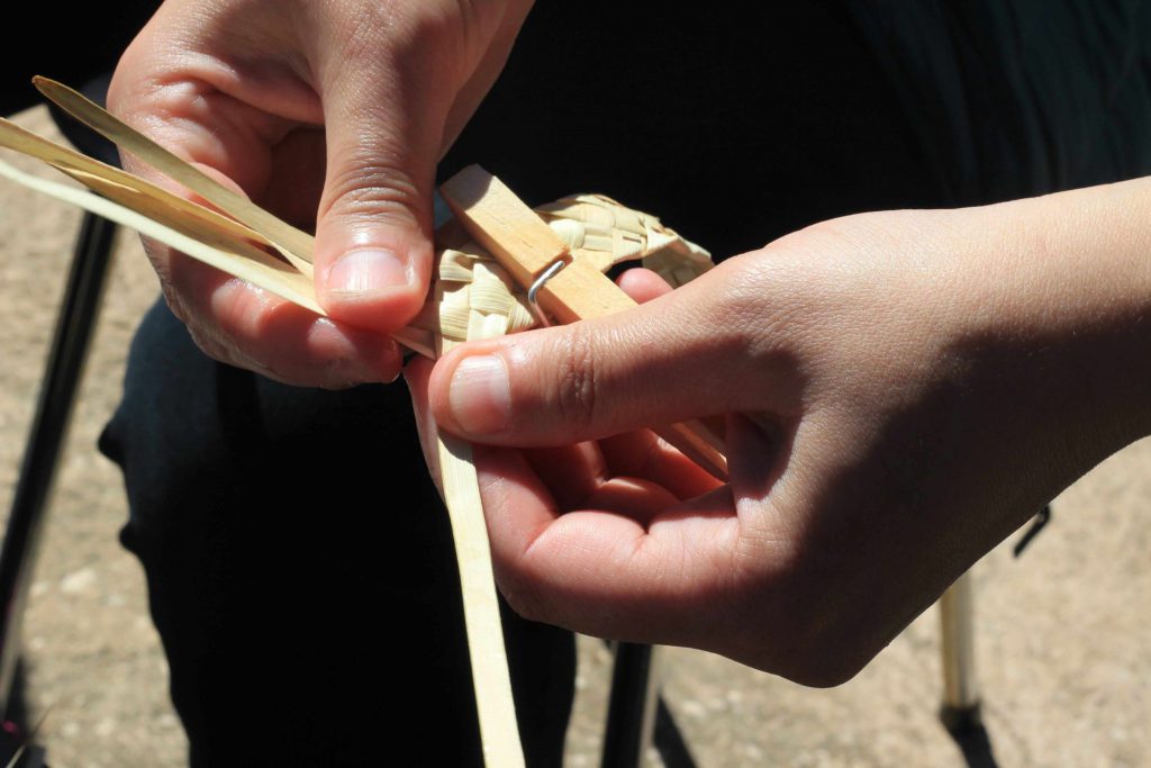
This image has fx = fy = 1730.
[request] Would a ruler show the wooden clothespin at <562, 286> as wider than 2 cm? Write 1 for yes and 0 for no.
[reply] 0
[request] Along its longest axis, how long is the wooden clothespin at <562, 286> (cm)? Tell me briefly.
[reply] From one end to the other, the wooden clothespin at <562, 286> is roughly 7.0 cm.
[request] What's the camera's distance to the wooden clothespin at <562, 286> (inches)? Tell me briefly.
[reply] The wooden clothespin at <562, 286> sits 11.6 in from the camera.
